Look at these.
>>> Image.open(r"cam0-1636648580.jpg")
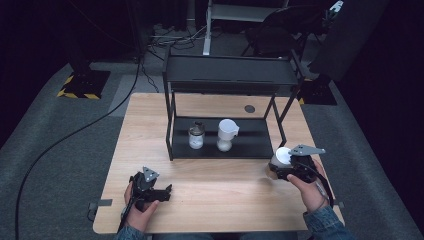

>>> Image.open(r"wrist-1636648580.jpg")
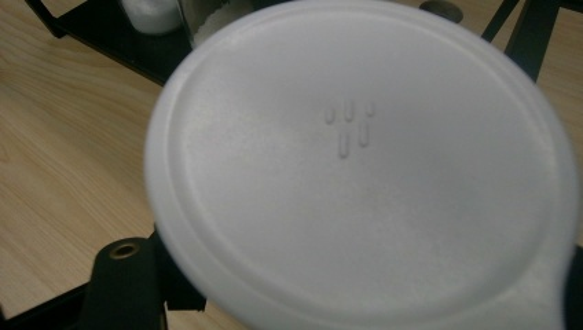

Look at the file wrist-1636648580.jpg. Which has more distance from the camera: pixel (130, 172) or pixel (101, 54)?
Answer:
pixel (101, 54)
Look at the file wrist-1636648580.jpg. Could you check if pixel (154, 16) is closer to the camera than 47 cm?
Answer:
yes
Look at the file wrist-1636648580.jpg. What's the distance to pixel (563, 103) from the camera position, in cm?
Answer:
27.3 cm
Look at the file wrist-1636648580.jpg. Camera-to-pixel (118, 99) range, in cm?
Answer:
27.6 cm
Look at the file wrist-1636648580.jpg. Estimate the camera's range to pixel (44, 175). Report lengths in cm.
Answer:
23.6 cm
